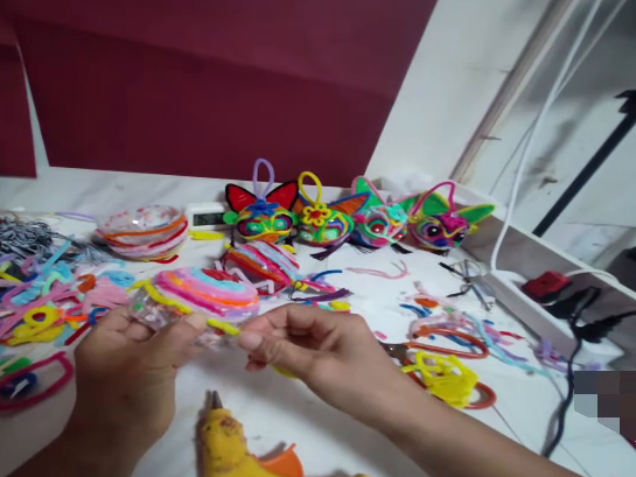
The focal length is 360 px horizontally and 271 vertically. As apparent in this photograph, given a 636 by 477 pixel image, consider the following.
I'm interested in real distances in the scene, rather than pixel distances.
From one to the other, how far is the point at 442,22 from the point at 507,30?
0.095m

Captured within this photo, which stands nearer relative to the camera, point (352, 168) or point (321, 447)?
point (321, 447)

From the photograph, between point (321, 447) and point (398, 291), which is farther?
point (398, 291)

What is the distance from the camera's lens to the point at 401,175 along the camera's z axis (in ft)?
2.241

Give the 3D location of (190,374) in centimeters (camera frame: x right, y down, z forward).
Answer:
(-11.7, 16.6, 30.7)

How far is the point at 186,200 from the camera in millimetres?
569

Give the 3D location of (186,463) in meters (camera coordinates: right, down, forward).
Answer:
(-0.093, 0.213, 0.230)

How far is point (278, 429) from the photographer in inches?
10.64

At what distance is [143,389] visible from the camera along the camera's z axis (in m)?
0.185

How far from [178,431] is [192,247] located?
0.333 meters

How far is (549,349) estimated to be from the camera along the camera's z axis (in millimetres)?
426

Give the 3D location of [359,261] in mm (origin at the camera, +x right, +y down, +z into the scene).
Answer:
(60, 49, 563)

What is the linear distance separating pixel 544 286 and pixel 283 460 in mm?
406

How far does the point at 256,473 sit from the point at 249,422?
0.058 m

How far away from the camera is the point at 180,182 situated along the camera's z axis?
58.1 centimetres

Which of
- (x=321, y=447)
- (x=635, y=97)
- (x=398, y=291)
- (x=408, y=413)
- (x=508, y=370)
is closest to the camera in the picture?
(x=408, y=413)

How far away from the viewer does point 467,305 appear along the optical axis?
1.634 feet

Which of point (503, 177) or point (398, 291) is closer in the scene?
point (398, 291)

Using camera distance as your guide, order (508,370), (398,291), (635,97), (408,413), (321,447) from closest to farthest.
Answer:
(408,413) < (321,447) < (508,370) < (398,291) < (635,97)

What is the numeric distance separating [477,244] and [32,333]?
644 mm

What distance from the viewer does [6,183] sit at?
50.3cm

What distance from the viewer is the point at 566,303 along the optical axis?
0.467 meters

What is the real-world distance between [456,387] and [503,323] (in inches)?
7.42
